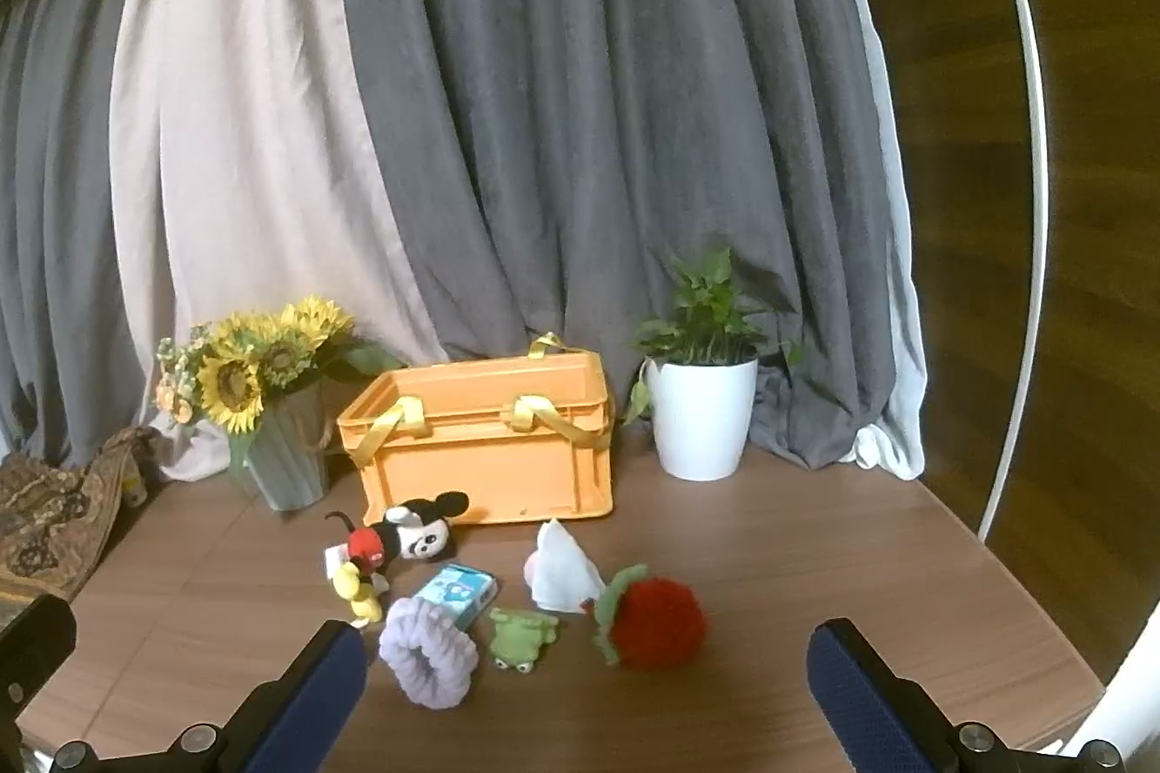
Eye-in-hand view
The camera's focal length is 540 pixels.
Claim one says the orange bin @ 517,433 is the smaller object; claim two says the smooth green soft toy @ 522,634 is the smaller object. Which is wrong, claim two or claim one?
Claim one
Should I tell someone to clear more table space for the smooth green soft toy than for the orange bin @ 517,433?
No
